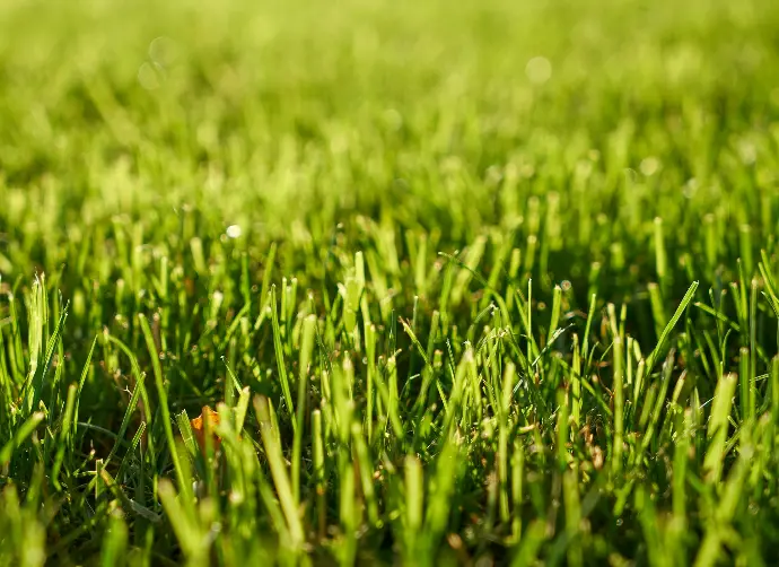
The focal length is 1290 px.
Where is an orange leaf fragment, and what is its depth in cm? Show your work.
Position in the image: (203, 424)
Opposite edges: (204, 450), (206, 406)
Span in pixels = sqrt((206 - 204)**2 + (450 - 406)**2) = 44 px
Physical span ~ 1.3 cm
Depth = focal length * physical span / span in pixels = 1290 * 1.3 / 44 = 38.1 cm
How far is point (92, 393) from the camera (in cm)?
42.3
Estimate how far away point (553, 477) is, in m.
0.35
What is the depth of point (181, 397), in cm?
41.9
